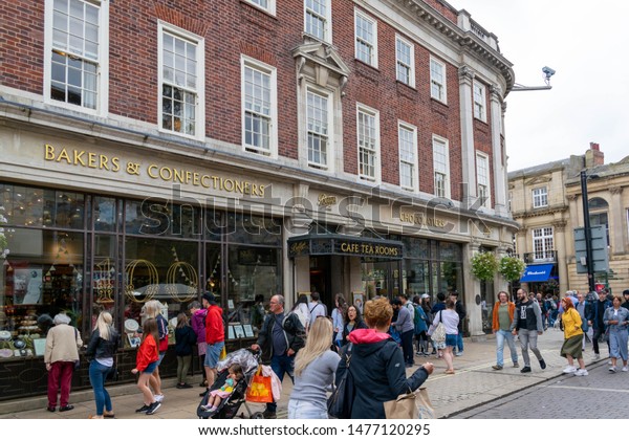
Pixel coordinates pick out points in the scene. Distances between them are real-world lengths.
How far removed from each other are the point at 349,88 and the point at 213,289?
23.8 ft

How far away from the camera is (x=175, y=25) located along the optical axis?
11406 millimetres

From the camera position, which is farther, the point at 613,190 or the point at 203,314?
the point at 613,190

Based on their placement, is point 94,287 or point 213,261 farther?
point 213,261

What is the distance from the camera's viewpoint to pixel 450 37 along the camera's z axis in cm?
2042

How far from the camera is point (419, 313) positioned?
594 inches

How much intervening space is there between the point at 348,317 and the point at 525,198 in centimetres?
4526

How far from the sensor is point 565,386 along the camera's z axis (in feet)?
34.3

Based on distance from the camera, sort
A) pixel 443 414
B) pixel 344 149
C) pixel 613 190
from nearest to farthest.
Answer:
pixel 443 414 → pixel 344 149 → pixel 613 190

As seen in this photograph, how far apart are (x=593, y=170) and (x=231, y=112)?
42910mm

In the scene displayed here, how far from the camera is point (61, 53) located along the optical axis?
31.6 ft

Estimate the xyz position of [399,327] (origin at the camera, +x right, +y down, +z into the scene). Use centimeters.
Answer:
(200, 252, 1300)

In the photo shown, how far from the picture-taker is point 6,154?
866cm

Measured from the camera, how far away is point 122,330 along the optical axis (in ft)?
33.4

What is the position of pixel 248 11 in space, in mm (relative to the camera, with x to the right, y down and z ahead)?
(-1537, -4907, 13023)

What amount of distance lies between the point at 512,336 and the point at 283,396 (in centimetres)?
581

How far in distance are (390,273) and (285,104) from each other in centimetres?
633

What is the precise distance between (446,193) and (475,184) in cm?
214

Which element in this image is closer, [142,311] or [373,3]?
[142,311]

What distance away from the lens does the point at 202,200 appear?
37.6 ft

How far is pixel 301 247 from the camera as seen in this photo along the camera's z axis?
12938 millimetres

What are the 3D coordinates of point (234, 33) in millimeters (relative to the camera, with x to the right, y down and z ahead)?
(-1821, -4248, 12602)

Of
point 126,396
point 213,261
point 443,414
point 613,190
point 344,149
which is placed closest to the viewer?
point 443,414
